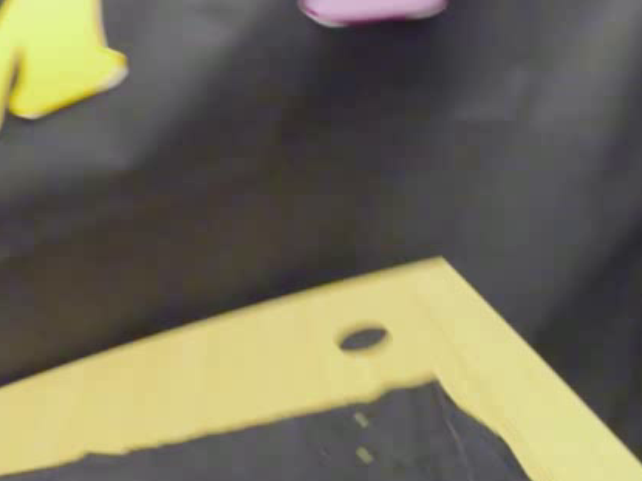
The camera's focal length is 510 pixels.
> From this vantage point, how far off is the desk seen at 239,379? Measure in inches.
19.1 inches
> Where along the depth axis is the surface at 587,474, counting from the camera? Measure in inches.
9.8 inches
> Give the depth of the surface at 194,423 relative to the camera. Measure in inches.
16.7 inches
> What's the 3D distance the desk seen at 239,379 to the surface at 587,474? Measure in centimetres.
34.8 centimetres
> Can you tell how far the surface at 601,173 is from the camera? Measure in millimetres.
636 millimetres
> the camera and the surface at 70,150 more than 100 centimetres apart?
no
